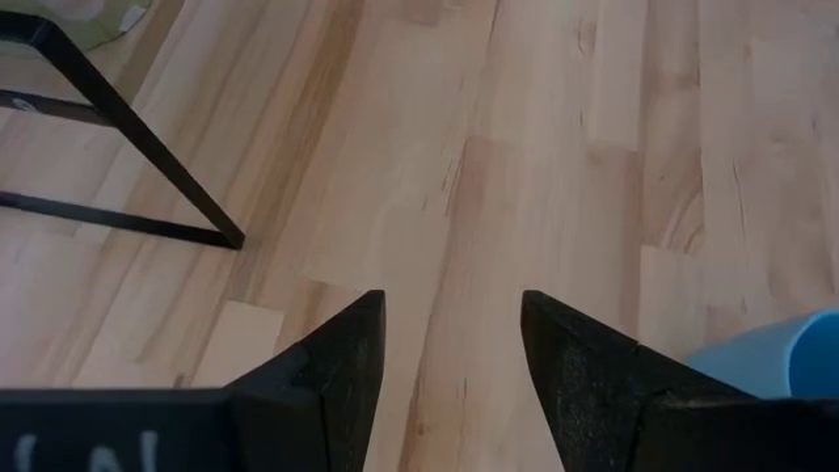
1. To reach the dark metal frame bar at (30, 30), which vertical direction in the picture must the blue mug at (776, 361) travel?
up
2. Does the dark metal frame bar at (30, 30) need to be pushed right or left to be horizontally centred in the photo?
right
3. hand left of the blue mug at (776, 361)?
yep
4. If the gripper travels 3 cm the way it's pointing, do its fingertips pass the point level with the dark metal frame bar at (30, 30)?
nope
